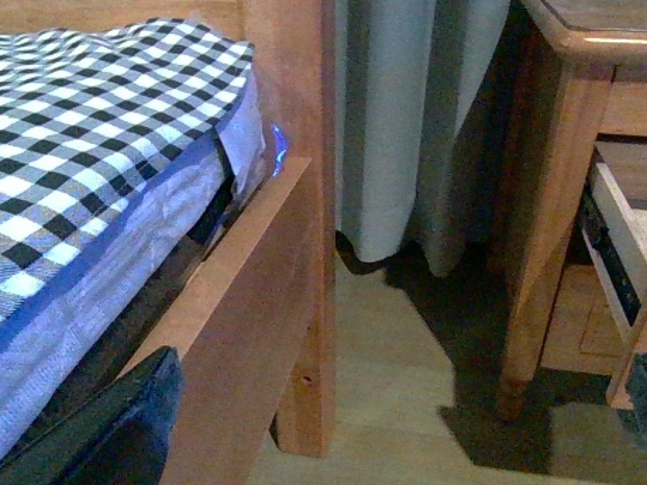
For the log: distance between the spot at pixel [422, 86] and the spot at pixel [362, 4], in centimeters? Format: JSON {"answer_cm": 14.9}
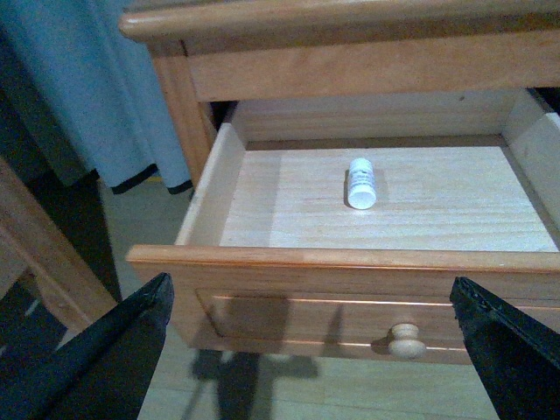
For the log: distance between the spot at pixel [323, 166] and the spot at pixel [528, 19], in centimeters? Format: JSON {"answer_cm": 22.9}
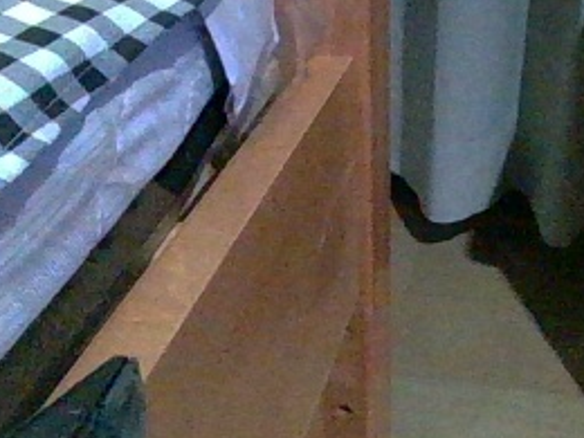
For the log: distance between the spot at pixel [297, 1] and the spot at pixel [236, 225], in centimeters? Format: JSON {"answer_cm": 17.9}
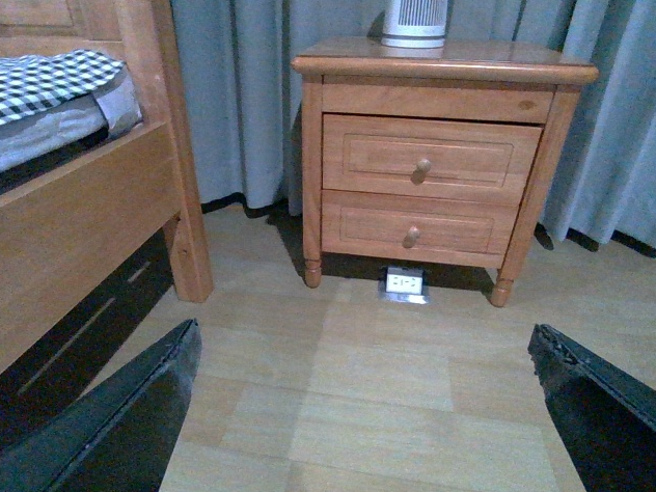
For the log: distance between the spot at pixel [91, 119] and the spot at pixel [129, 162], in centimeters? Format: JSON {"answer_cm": 7.6}
